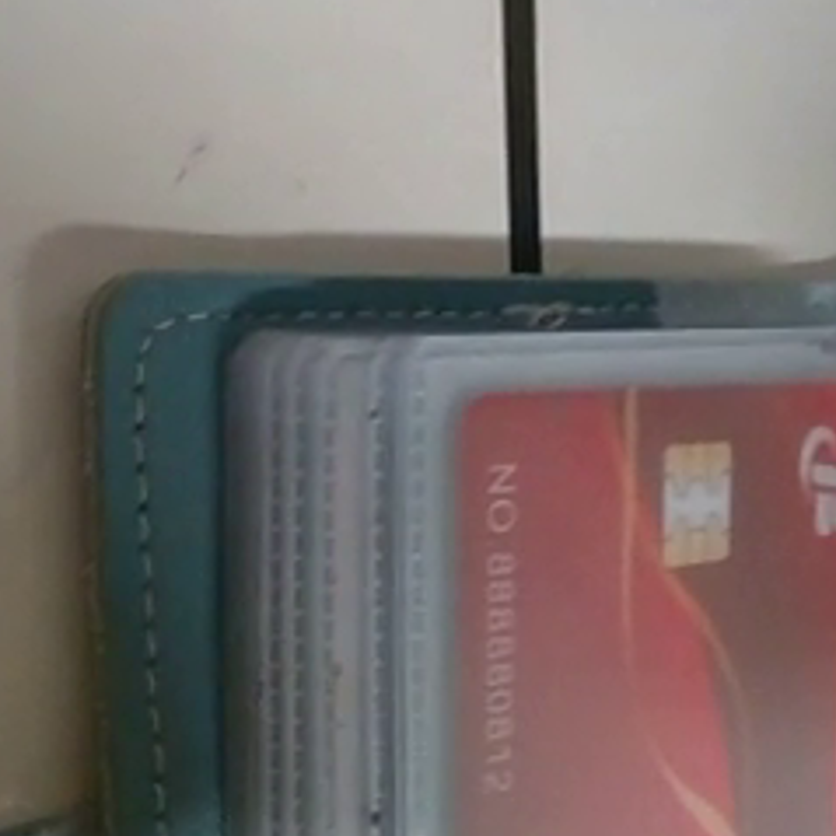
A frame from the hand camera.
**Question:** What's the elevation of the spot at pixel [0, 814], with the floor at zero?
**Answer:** 0.00 meters

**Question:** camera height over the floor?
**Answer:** 0.10 meters

